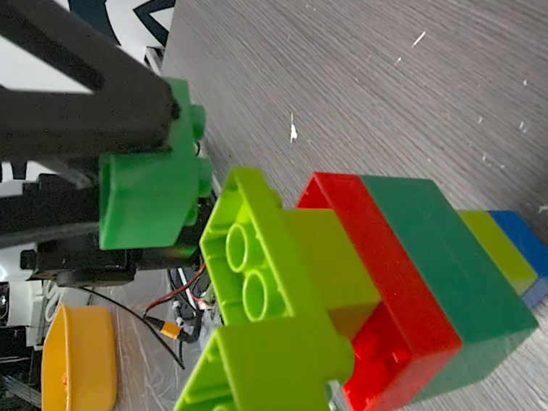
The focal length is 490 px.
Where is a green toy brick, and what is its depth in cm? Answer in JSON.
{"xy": [501, 250], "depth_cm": 17.8}
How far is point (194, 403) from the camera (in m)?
0.103
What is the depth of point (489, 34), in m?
0.225
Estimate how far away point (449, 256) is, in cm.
15.7
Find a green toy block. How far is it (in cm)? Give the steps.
Pixel: (154, 187)
Endpoints: (100, 164), (210, 164)
Size in pixels = 210 − 100 = 110 px
Actual size ≈ 2.4 cm
Distance from the camera = focal length × actual size ÷ size in pixels = 490 × 2.4 ÷ 110 = 10.7 cm
